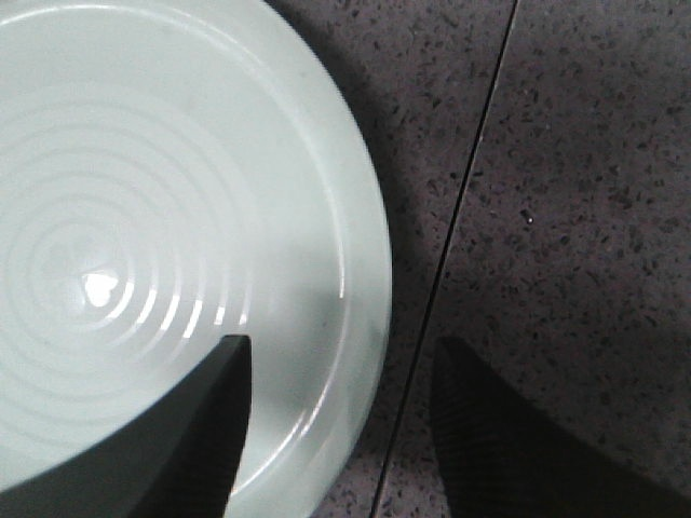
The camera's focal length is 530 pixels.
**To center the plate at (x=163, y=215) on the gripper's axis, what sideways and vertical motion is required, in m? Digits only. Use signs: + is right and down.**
[-0.052, -0.022]

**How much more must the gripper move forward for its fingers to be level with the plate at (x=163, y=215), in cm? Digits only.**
4.8

